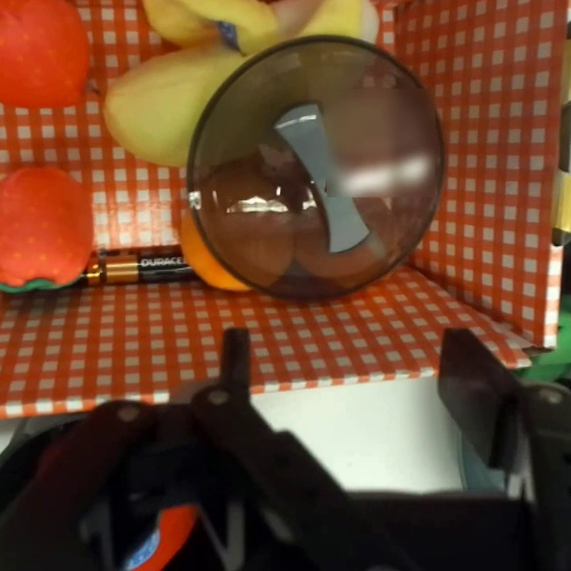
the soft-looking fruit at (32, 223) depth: 9.2 inches
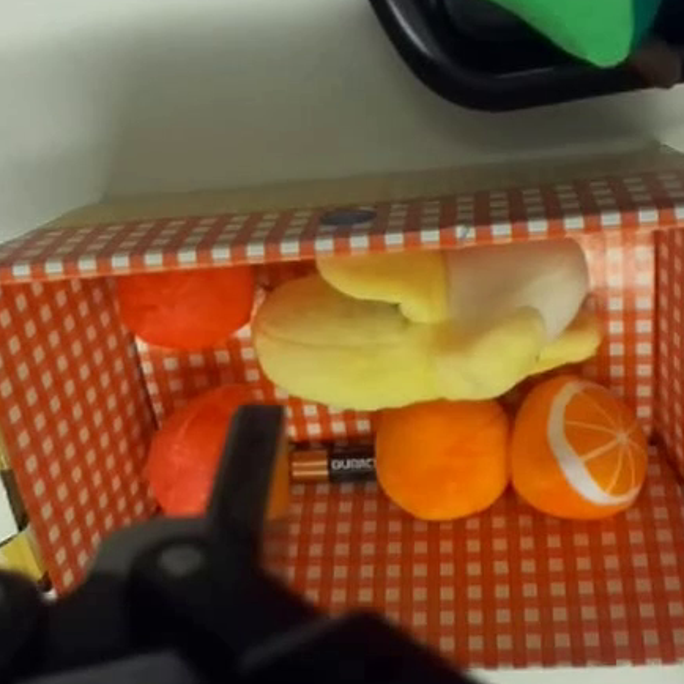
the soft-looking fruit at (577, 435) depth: 17.3 inches
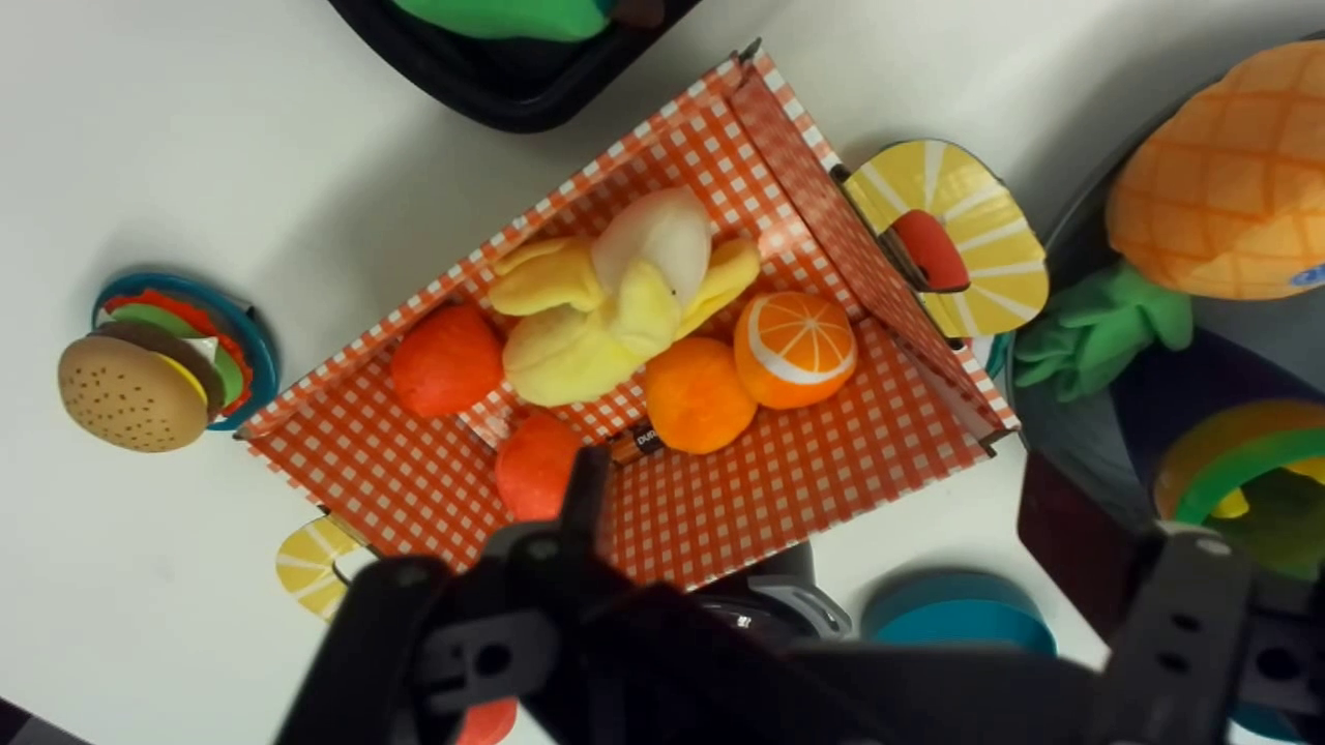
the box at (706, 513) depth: 14.3 inches
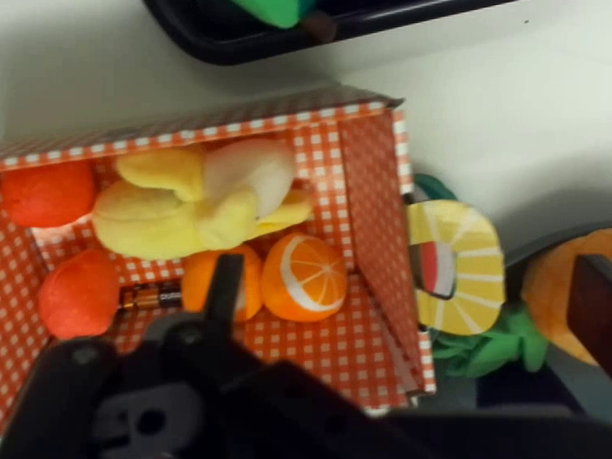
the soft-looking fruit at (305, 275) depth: 14.4 inches
